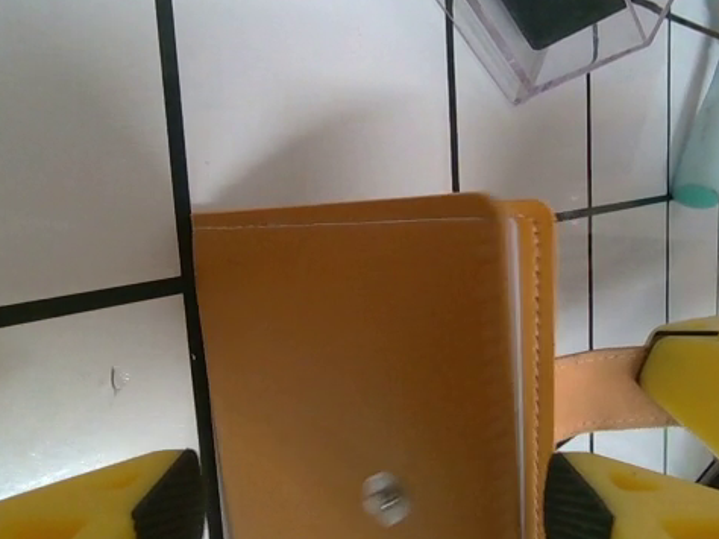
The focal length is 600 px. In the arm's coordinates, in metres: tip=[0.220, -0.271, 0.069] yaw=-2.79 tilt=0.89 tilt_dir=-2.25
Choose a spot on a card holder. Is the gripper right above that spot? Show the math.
Card holder: pixel (369, 395)
Spot straight below the gripper: (180, 401)
Offset right in the image ≈ 0.008 m
Offset up in the image ≈ 0.010 m
Image right, in the arm's axes = (cos(yaw), sin(yaw)) = (cos(-2.79), sin(-2.79)) = (-0.939, -0.344)
Image up, in the arm's axes = (-sin(yaw), cos(yaw)) = (0.344, -0.939)
Move = offset right × image right + offset up × image up = 0.008 × (-0.939, -0.344) + 0.010 × (0.344, -0.939) = (-0.004, -0.012) m
Goal = tip + move = (0.220, -0.271) + (-0.004, -0.012) = (0.216, -0.283) m
Distance to move = √((-0.004)² + (-0.012)²) = 0.013 m
Lined up (within 0.02 m)? 0.013 < 0.02, so yes
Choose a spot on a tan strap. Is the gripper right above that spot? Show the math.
Tan strap: pixel (609, 395)
Spot straight below the gripper: (180, 401)
Offset right in the image ≈ 0.087 m
Offset up in the image ≈ -0.005 m
Image right, in the arm's axes = (cos(yaw), sin(yaw)) = (cos(-2.79), sin(-2.79)) = (-0.939, -0.344)
Image up, in the arm's axes = (-sin(yaw), cos(yaw)) = (0.344, -0.939)
Move = offset right × image right + offset up × image up = 0.087 × (-0.939, -0.344) + (-0.005) × (0.344, -0.939) = (-0.083, -0.025) m
Goal = tip + move = (0.220, -0.271) + (-0.083, -0.025) = (0.137, -0.296) m
Distance to move = √((-0.083)² + (-0.025)²) = 0.087 m
Lined up (within 0.02 m)? 0.087 ≥ 0.02, so no
